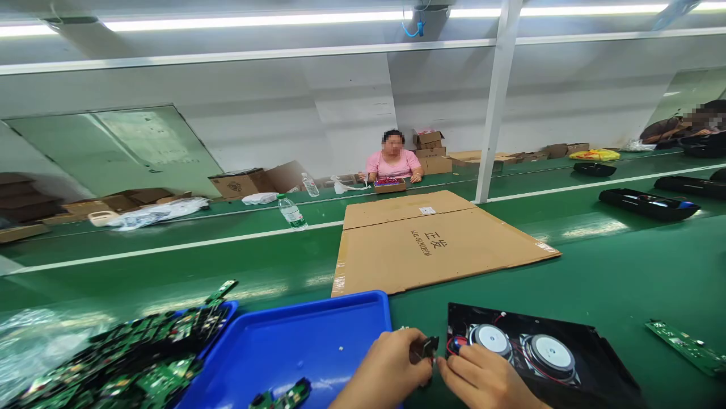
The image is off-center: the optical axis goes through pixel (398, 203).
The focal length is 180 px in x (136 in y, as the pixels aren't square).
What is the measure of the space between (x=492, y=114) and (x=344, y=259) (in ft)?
2.829

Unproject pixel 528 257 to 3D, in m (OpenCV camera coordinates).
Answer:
(0.357, 0.195, 0.488)

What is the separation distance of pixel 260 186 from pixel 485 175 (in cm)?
377.5

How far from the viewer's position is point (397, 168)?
5.149 ft

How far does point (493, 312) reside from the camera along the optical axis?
0.318 meters

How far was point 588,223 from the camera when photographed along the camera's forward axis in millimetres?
682

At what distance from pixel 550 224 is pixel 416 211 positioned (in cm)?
53.0

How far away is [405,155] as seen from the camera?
5.219ft

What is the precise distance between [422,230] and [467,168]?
101.7 cm

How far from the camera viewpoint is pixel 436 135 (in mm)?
2875

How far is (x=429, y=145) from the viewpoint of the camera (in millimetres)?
2958

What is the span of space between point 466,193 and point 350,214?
658mm

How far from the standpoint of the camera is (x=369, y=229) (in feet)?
2.397

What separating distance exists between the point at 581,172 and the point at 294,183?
369.4 cm

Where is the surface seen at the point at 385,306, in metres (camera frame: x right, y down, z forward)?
(-0.029, 0.294, 0.385)

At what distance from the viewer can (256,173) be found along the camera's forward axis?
3.018 m

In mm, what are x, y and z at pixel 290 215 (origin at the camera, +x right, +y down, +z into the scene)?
(-794, 108, 1311)

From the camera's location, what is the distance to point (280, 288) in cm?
52.4
